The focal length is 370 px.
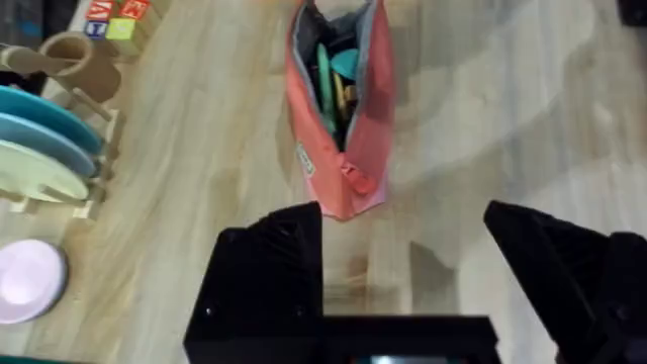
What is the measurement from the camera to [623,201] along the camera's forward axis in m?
0.384

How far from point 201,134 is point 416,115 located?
247 millimetres

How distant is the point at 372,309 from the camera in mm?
356

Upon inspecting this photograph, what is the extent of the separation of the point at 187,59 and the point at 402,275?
14.16 inches

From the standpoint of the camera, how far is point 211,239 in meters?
0.382

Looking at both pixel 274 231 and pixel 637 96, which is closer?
pixel 274 231

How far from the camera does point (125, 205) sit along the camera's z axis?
396 mm

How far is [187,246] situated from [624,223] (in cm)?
44.9

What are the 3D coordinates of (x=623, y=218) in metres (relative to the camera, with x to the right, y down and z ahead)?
(0.311, 0.034, 0.378)

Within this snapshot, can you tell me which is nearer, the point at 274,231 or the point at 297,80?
the point at 274,231

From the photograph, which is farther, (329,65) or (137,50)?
(137,50)

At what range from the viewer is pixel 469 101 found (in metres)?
0.427

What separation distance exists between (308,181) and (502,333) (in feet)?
0.771

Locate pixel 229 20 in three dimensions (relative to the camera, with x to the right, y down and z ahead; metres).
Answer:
(-0.116, -0.212, 0.473)

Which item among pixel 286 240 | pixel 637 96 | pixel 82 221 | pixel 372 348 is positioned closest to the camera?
pixel 372 348

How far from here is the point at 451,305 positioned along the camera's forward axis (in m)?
0.355

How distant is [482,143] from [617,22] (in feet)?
0.812

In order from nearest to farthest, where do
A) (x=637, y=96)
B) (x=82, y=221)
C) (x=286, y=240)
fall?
(x=286, y=240) < (x=82, y=221) < (x=637, y=96)

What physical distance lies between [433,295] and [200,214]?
0.251m

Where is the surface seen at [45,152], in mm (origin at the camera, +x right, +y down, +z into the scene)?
(-244, -30, 327)

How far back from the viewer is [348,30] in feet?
1.378

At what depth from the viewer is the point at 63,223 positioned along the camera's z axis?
15.40 inches

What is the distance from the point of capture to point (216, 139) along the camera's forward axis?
419 mm
